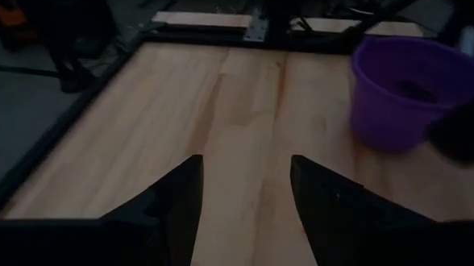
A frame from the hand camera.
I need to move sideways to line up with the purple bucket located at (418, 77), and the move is 30.2 centimetres to the right.
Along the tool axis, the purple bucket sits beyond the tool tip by 32.5 centimetres.
